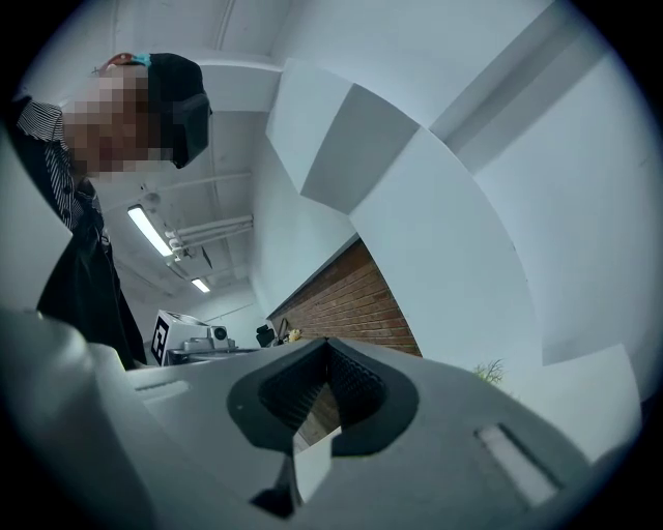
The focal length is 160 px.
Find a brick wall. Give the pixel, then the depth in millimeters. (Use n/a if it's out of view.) x=356, y=301, 999 mm
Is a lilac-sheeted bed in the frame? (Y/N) N
